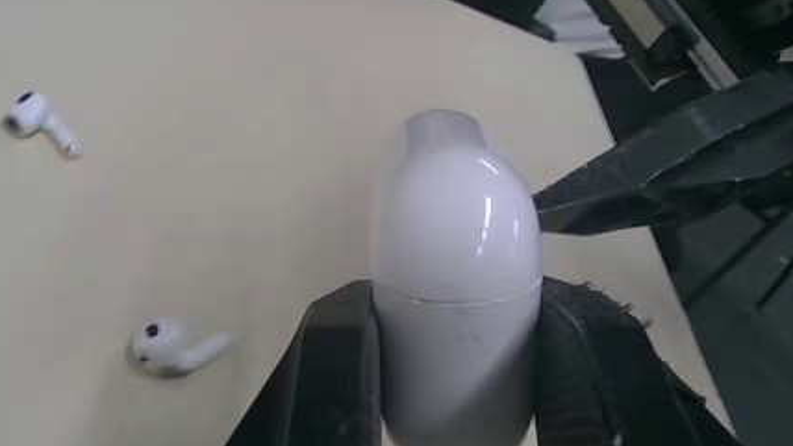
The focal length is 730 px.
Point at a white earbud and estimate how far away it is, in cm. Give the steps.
Pixel: (30, 117)
Opposite edges: (17, 104), (69, 156)
Size in the image = √((69 - 17)² + (156 - 104)²) = 74 px
True size ≈ 2.7 cm
Depth = focal length · true size / size in the image = 730 · 2.7 / 74 = 26.6 cm
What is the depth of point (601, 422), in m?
0.065
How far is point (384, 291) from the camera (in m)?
0.084
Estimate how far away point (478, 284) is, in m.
0.079
